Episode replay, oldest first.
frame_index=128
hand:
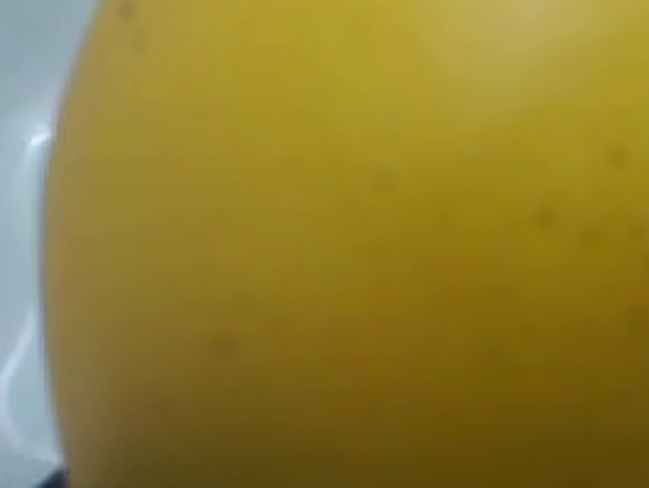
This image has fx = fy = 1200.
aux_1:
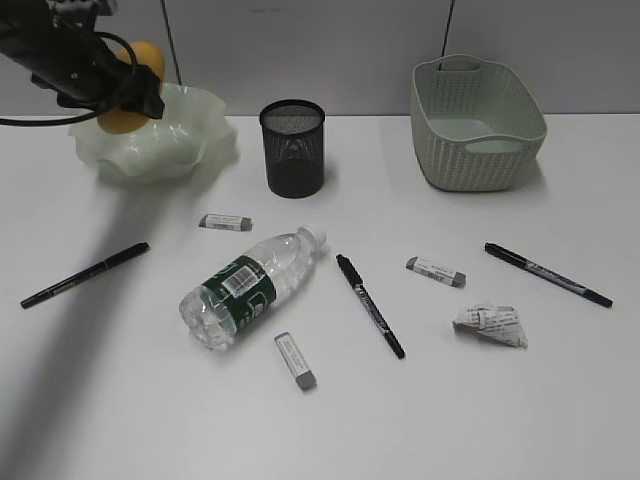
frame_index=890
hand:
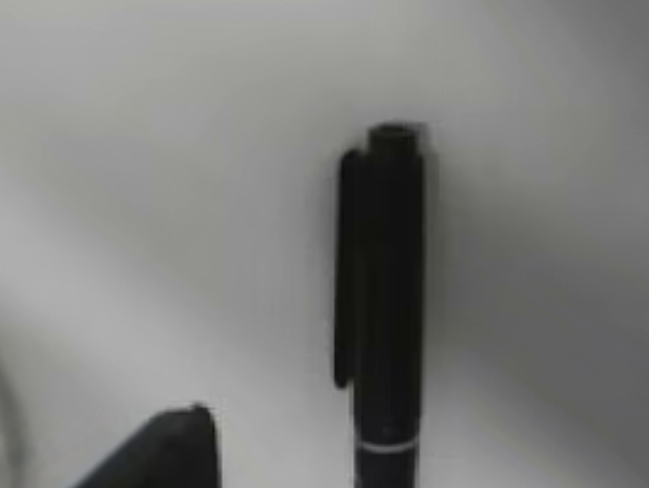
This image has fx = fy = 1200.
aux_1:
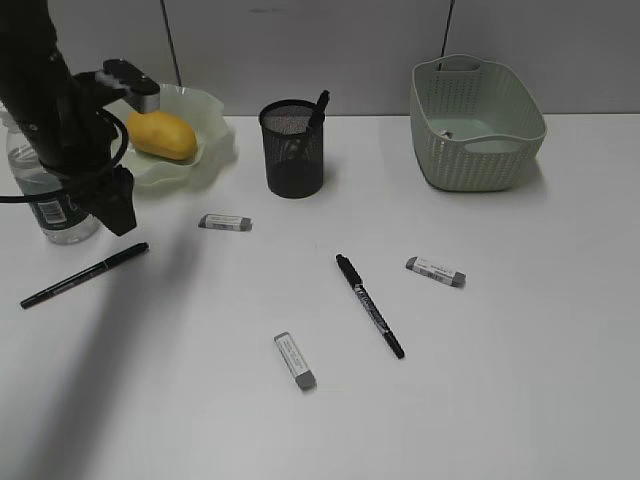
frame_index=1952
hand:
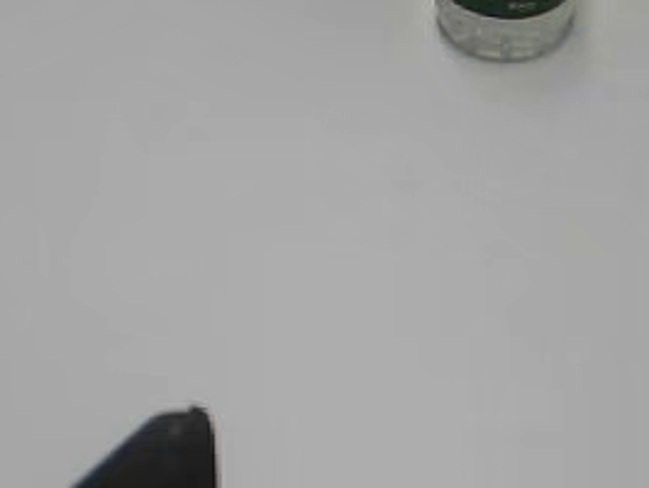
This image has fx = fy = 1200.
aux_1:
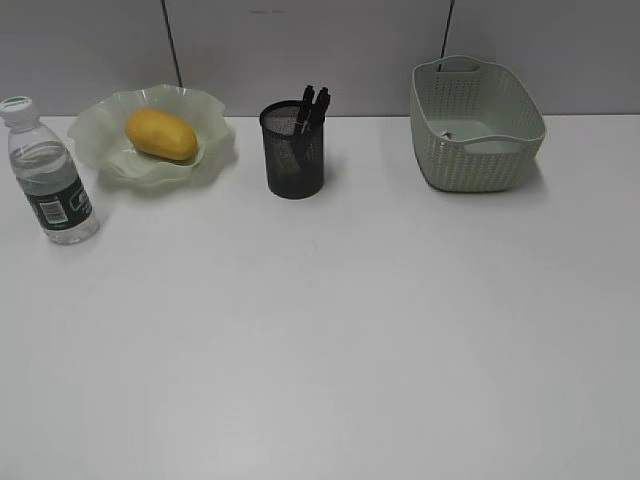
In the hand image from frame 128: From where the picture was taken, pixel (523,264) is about 2.7 inches away.
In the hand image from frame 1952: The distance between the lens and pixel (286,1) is 20.6 inches.
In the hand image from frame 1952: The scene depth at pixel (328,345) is 16.3 inches.
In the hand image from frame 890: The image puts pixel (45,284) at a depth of 7.8 inches.
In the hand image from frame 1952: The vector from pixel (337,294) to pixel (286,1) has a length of 6.3 inches.
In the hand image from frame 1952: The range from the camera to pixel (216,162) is 18.4 inches.
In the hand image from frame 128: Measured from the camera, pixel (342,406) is 2.9 inches away.
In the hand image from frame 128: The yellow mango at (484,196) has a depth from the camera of 2.7 inches.
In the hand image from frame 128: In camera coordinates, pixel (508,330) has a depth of 2.7 inches.
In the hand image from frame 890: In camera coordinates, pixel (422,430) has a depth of 7.9 inches.
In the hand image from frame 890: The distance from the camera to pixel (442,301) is 7.6 inches.
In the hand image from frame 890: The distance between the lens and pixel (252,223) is 7.6 inches.
